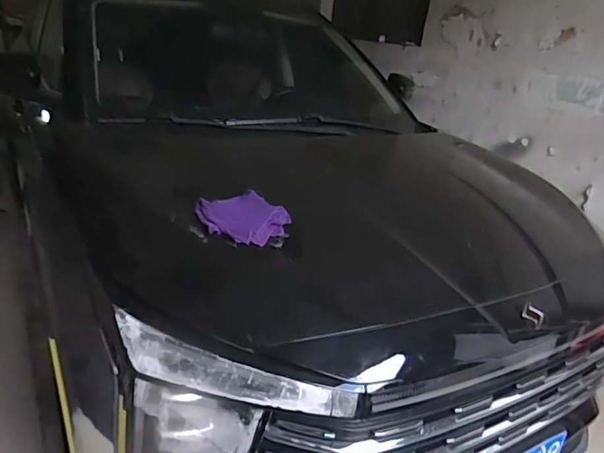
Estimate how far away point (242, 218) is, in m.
1.071
